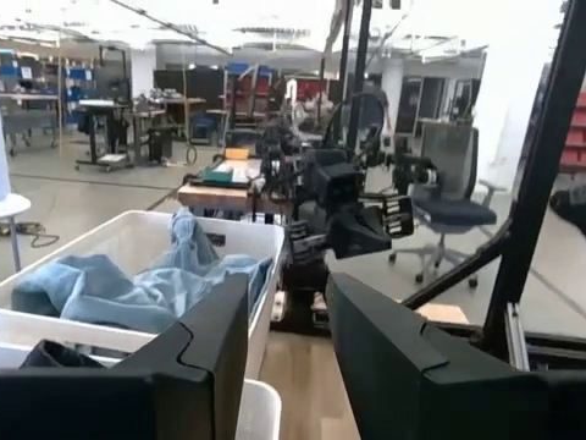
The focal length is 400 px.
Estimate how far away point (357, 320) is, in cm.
8.3
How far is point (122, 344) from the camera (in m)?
0.386
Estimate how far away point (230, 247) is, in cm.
71.9
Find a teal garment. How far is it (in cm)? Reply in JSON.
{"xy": [79, 289], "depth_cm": 42.8}
